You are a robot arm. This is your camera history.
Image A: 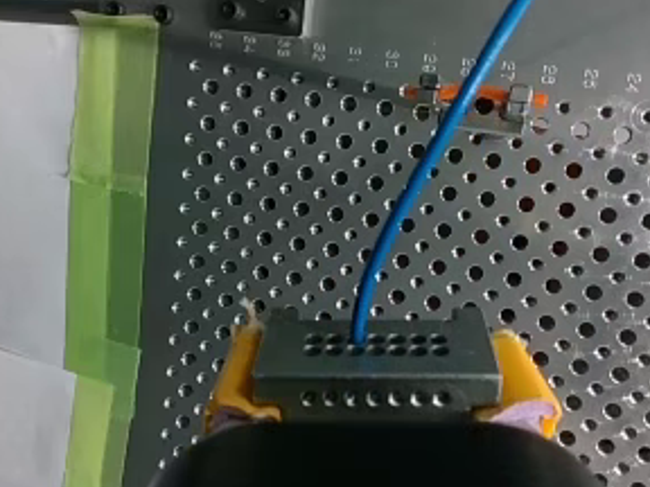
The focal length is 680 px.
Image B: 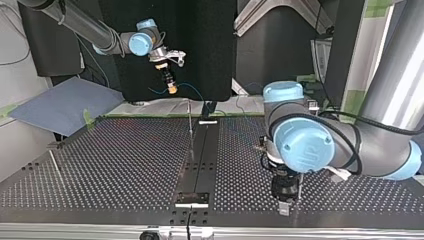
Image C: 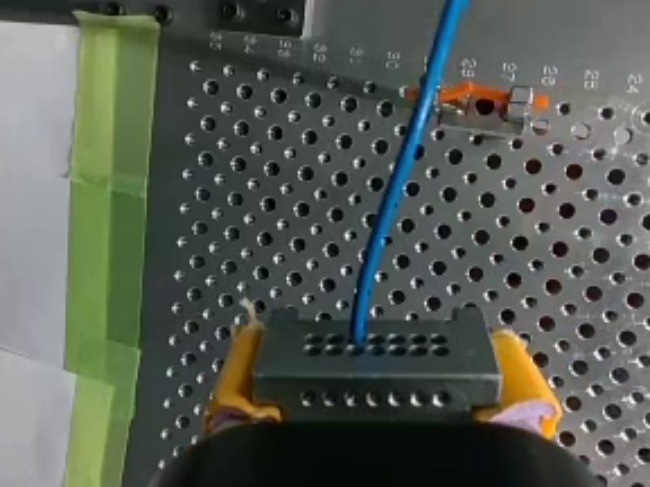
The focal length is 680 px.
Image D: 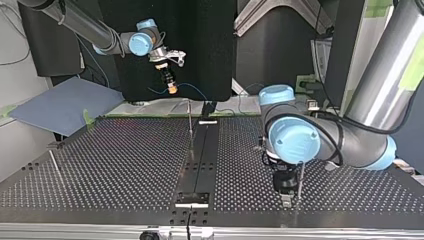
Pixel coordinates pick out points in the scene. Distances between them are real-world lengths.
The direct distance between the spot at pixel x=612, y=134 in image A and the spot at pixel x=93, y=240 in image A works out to 301 mm.
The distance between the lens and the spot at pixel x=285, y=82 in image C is 374 mm.
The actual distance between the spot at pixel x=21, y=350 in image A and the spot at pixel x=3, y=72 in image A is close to 173 mm.
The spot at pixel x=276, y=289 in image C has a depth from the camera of 394 mm.
